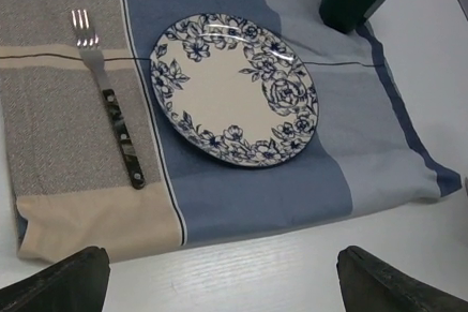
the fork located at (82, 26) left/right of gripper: left
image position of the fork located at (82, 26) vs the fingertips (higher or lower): higher
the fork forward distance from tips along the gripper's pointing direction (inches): 14.6
